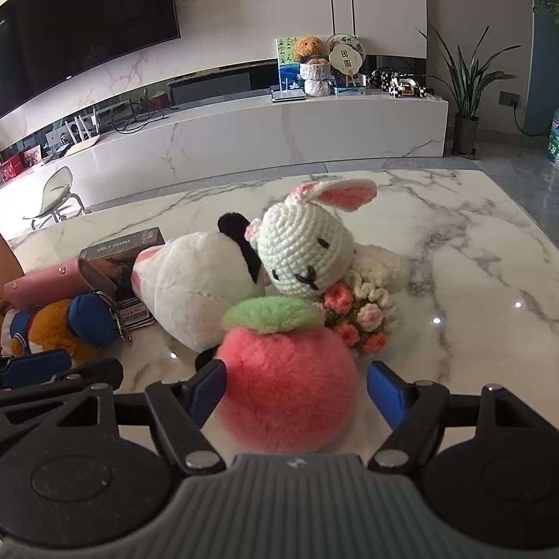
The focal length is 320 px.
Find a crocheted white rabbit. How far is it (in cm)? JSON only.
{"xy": [304, 247], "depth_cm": 17.3}
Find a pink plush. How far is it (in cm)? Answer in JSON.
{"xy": [290, 397], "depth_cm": 14.5}
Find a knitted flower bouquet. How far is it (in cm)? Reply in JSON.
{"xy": [359, 311], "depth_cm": 18.8}
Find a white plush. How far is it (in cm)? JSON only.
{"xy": [190, 282], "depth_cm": 19.1}
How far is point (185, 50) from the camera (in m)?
1.150
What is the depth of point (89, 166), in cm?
124.0
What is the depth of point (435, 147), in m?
1.385
